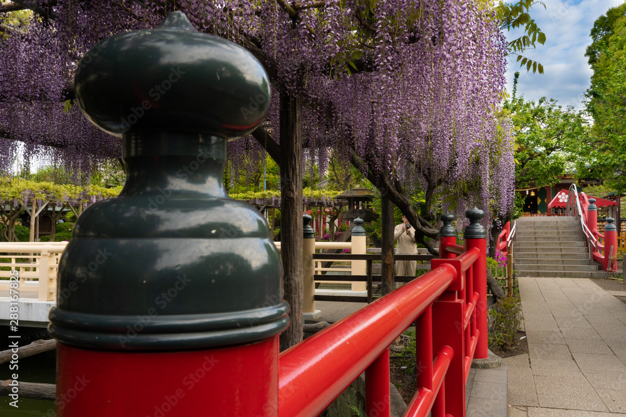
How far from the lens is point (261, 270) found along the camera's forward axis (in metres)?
0.40

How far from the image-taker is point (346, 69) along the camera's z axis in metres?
3.65

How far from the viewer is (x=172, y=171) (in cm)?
42

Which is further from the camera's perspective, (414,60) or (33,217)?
(33,217)

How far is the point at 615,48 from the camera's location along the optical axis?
48.5 feet

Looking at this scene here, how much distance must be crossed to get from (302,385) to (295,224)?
3.47m

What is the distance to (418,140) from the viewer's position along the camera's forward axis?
4.96 m

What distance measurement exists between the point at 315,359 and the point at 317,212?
2014 centimetres

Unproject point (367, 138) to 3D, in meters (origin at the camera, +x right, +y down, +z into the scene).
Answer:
(0.60, -0.76, 4.89)

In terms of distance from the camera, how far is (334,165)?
6062 mm

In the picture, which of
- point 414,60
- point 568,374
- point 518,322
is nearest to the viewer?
point 414,60

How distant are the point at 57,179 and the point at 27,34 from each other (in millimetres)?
3483

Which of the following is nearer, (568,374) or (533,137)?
(568,374)

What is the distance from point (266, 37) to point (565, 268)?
12.5 m

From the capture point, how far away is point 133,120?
16.7 inches

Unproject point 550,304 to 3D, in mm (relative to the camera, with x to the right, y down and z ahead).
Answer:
(4331, 1746, 8195)

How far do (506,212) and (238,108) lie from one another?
892 centimetres

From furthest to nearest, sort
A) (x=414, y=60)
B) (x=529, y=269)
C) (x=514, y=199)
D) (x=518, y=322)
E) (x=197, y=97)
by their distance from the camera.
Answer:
(x=529, y=269), (x=514, y=199), (x=518, y=322), (x=414, y=60), (x=197, y=97)

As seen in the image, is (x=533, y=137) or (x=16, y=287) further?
(x=533, y=137)

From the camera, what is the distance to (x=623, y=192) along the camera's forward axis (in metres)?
14.4

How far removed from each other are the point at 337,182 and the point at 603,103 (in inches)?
438

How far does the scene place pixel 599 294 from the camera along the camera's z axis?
362 inches

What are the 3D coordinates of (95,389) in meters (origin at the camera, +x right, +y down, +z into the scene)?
(-0.17, 0.14, 0.36)
